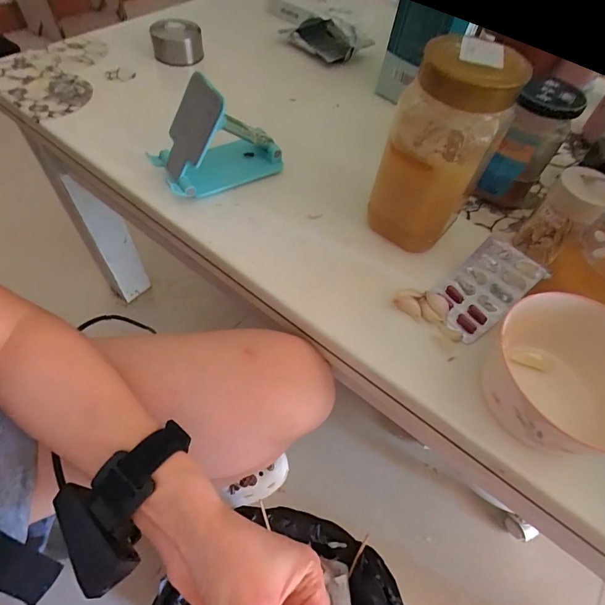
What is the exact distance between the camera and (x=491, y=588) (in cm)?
62.2

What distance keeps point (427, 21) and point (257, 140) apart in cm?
23.9

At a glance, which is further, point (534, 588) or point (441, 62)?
point (534, 588)

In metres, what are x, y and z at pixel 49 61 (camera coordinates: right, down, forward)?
(-0.334, -0.317, 0.498)

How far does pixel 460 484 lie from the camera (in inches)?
27.42

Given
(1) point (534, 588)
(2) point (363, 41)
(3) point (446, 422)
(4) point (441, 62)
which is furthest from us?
(1) point (534, 588)

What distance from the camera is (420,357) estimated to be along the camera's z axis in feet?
1.003

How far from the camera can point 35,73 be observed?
486mm

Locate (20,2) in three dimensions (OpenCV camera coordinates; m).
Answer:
(-1.106, -1.176, 1.484)

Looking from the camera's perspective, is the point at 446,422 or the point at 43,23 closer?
the point at 446,422

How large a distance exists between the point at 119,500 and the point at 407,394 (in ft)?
0.699

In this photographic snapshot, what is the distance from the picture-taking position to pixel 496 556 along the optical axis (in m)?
0.647

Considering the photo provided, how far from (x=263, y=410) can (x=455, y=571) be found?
1.882 ft

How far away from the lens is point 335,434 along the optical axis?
2.390 feet

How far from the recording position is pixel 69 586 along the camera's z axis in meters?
0.579

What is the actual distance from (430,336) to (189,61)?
1.548 ft

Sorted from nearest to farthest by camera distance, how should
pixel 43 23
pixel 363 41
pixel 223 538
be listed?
pixel 223 538
pixel 363 41
pixel 43 23

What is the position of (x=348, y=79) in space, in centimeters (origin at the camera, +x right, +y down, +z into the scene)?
(7.5, -36.6, 62.1)

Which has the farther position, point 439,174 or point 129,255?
point 129,255

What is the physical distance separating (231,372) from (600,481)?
268 mm

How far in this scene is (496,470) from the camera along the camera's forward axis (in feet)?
0.895

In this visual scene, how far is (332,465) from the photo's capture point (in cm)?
70.7

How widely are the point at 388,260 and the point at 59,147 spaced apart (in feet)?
1.298
